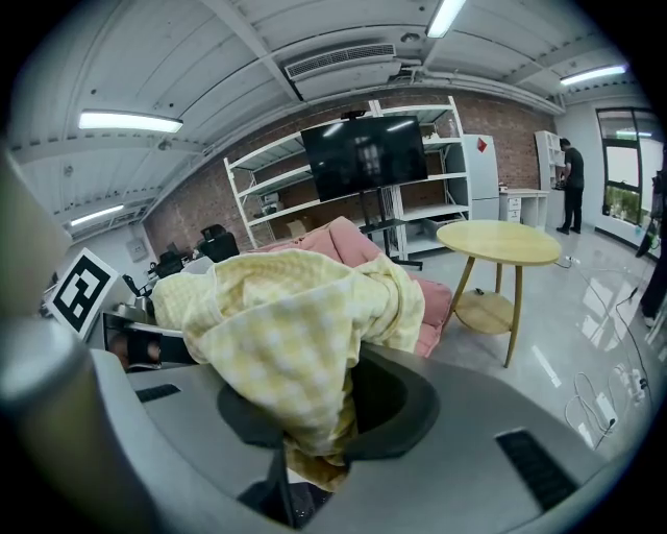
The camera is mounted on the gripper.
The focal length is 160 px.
How far is the pink seat @ (343, 241) located from the spot at (380, 244) (centimeters)?
Answer:
About 169 centimeters, straight-line.
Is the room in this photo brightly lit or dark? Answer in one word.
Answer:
Bright
What's the distance from my viewpoint to the spot at (286, 233) (centimeters)?
Answer:
It's about 270 centimeters away.
Given the spot at (387, 138) and the pink seat @ (343, 241), return the one closer to the camera.
Answer:
Going with the pink seat @ (343, 241).
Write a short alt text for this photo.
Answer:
A gripper holds a yellow and white checked cloth in a room with a pink seat, a round wooden table and a large screen.
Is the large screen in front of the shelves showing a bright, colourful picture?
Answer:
No, the screen is black apart from some reflections.
